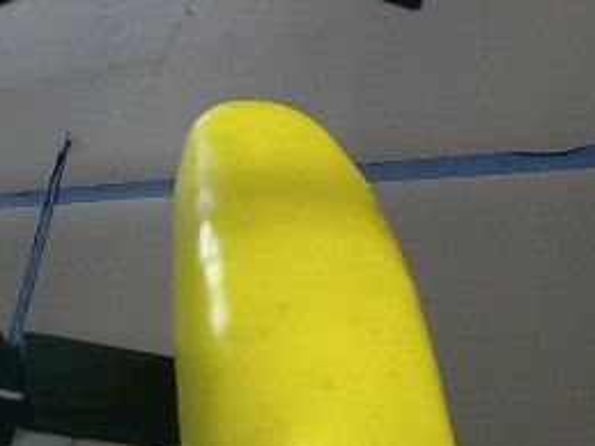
Query: Find which of the spot at pixel [125, 226] and the spot at pixel [221, 403] lies farther from the camera.
Result: the spot at pixel [125, 226]
Query: How far does the spot at pixel [465, 320] lie from the point of view of this shot?
Result: 17.3 inches
Query: The spot at pixel [249, 431] and the spot at pixel [127, 424]: which is further from the camera?
Result: the spot at pixel [127, 424]
